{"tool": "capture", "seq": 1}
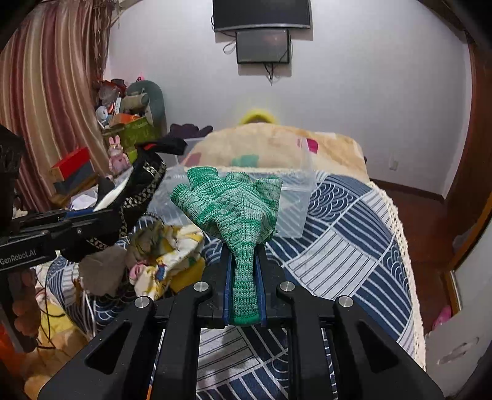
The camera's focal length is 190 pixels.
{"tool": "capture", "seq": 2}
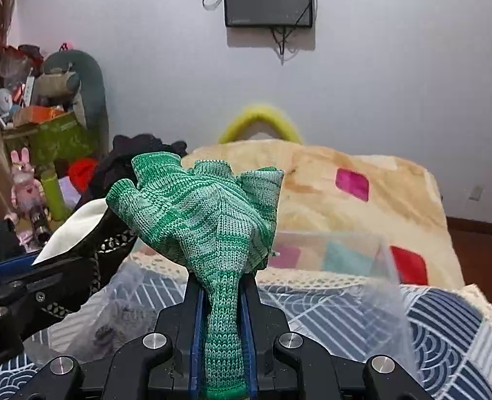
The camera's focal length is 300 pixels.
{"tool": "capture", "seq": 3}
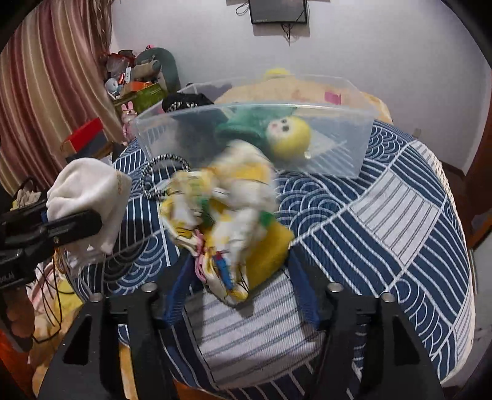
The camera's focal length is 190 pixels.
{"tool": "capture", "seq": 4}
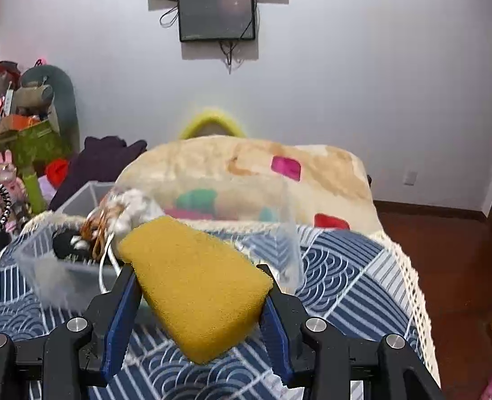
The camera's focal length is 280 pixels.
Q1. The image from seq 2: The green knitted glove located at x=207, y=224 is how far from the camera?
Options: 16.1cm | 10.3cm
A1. 10.3cm

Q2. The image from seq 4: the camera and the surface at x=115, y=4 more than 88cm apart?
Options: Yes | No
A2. Yes

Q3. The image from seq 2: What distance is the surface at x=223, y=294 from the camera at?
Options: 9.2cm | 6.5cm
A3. 9.2cm

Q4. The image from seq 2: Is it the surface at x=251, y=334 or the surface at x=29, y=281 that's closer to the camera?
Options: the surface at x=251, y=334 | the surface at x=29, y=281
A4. the surface at x=251, y=334

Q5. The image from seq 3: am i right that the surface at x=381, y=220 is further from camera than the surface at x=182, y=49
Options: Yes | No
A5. No

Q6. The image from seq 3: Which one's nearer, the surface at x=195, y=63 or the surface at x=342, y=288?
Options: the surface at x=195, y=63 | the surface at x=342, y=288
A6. the surface at x=342, y=288

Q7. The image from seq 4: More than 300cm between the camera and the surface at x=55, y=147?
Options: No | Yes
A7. No

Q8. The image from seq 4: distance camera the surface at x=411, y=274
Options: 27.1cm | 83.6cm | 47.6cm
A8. 27.1cm

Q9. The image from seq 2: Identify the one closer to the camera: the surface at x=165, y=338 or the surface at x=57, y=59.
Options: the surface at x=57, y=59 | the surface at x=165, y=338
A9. the surface at x=165, y=338

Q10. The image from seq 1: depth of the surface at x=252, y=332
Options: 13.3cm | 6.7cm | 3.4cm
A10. 13.3cm

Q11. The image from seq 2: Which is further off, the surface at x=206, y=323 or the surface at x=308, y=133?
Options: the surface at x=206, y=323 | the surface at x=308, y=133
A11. the surface at x=308, y=133

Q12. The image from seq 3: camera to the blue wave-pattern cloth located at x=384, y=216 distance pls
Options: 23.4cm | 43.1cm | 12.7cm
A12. 12.7cm

